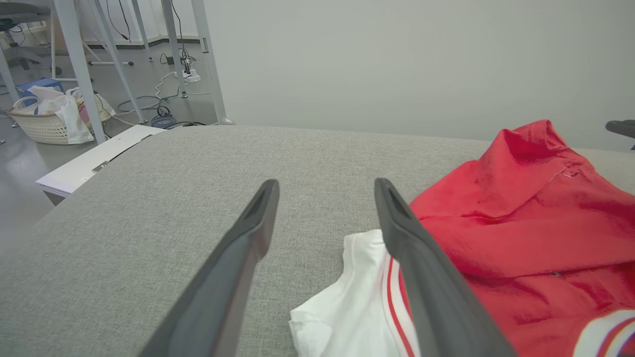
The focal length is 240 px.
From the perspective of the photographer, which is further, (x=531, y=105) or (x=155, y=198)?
(x=531, y=105)

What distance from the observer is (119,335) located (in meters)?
0.16

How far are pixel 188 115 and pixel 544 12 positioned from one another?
1.42 meters

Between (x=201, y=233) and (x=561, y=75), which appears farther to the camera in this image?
(x=561, y=75)

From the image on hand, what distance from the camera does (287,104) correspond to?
65.0cm

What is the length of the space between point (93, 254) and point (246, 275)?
24.2 centimetres

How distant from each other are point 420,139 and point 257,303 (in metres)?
0.35

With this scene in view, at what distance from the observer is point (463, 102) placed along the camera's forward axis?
58.6 centimetres

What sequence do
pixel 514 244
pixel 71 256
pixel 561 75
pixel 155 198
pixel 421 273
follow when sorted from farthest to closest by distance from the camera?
pixel 561 75, pixel 155 198, pixel 71 256, pixel 514 244, pixel 421 273

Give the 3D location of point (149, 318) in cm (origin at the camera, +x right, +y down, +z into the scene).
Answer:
(-12.5, 11.0, 17.3)

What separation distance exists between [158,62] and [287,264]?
2511 millimetres

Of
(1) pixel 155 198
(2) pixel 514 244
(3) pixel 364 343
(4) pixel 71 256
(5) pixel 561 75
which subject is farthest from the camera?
(5) pixel 561 75

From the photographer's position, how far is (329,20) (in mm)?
515

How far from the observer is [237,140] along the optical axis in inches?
15.11

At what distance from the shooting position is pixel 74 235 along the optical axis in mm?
234

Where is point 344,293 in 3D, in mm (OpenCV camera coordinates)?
(22, 97, 189)

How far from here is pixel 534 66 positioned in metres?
0.52

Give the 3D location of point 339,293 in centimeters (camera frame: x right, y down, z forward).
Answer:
(1.7, 9.7, 18.8)

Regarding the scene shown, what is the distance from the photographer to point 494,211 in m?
0.23

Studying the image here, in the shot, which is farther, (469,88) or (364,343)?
(469,88)

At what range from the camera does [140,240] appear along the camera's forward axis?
226 mm

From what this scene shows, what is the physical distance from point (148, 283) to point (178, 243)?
0.130 feet

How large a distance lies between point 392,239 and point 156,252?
224 millimetres
